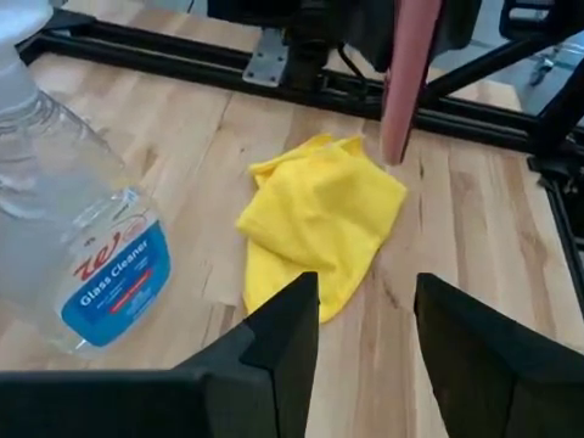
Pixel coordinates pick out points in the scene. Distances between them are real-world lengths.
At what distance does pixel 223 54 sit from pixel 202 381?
607 millimetres

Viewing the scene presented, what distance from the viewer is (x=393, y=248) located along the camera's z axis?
426mm

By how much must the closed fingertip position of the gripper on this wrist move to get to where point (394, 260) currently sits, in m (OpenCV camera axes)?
(0.090, 0.025, 0.310)

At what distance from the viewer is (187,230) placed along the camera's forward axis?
42.2 cm

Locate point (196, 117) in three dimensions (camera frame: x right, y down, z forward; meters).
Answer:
(-0.122, -0.131, 0.526)

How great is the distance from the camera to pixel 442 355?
0.082 metres

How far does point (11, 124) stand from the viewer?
0.197m

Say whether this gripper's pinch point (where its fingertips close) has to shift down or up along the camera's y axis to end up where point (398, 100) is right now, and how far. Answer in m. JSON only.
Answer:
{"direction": "up", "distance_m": 0.064}

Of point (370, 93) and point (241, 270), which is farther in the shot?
point (370, 93)

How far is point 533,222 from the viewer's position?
0.464 metres

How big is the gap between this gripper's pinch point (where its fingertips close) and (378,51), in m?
0.128

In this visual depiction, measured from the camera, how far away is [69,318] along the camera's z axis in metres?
0.282

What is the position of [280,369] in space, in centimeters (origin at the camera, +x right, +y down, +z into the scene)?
(-0.2, 2.3, 6.0)

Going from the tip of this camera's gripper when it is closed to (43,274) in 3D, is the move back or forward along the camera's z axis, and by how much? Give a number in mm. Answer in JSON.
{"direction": "forward", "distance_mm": 143}

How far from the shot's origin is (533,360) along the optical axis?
0.185 feet

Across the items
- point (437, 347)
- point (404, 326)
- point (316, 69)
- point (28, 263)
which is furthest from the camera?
point (316, 69)

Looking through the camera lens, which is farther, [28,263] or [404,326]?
[404,326]

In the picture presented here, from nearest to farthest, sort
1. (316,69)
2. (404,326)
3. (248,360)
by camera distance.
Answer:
1. (248,360)
2. (404,326)
3. (316,69)

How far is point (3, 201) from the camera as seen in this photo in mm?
226

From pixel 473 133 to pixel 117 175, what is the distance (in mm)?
470

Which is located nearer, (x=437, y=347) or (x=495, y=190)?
(x=437, y=347)

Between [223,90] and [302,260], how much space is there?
30.0 cm

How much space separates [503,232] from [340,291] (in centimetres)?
22.5

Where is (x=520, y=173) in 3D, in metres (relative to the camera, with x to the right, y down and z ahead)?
(0.318, -0.064, 0.517)

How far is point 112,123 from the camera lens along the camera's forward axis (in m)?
0.507

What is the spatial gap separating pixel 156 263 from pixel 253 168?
0.164 metres
